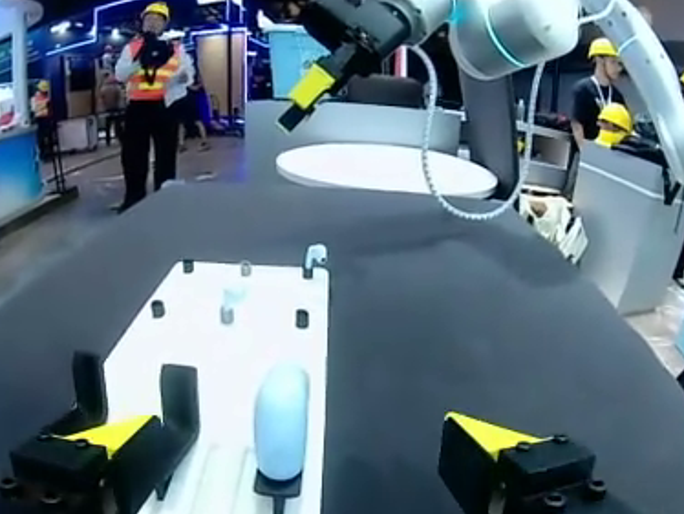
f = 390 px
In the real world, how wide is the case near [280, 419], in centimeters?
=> 2.3 cm wide.
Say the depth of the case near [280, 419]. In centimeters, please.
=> Its depth is about 14.9 cm.
